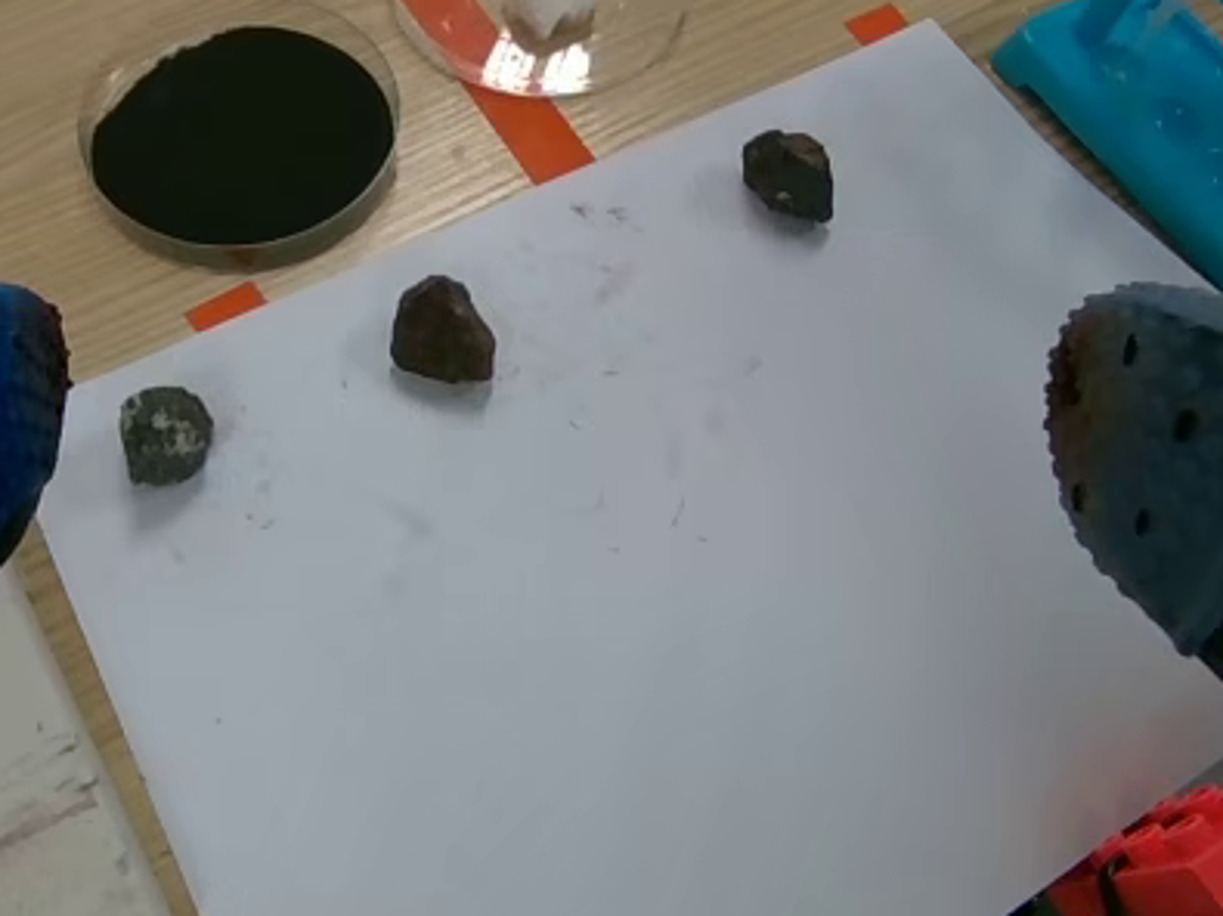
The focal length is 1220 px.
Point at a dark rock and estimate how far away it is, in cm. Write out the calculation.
Pixel: (441, 338)
Edge pixels: (442, 276), (442, 379)
Size in the image = 379 - 276 = 103 px
Physical size ≈ 2.5 cm
Depth = focal length × physical size / size in the image = 1220 × 2.5 / 103 = 29.6 cm
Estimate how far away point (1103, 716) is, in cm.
27.7
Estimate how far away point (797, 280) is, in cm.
33.1
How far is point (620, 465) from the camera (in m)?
0.302
